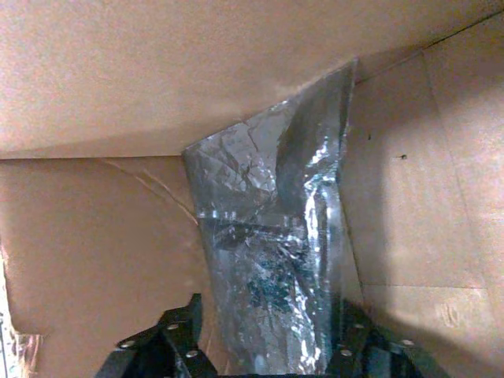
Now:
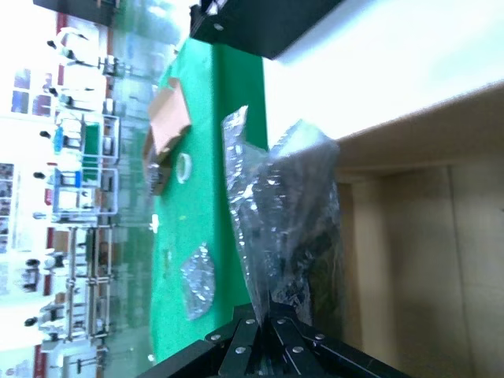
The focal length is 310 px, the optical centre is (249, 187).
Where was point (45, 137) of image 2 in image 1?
out of view
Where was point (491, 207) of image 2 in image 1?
[387, 155]
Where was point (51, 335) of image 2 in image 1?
out of view
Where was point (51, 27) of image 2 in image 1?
out of view
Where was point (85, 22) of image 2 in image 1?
out of view
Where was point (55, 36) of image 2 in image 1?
out of view
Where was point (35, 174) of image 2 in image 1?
out of view
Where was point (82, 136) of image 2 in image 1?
out of view
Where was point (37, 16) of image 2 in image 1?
out of view
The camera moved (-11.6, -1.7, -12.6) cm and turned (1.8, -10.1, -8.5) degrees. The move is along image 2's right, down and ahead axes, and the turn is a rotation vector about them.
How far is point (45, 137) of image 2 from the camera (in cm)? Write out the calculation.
Match in image 1: out of view, so can't triangulate
Depth by eye ≈ 648.5 cm
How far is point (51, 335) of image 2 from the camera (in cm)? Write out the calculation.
Match in image 1: out of view, so can't triangulate
Depth by eye ≈ 623.4 cm
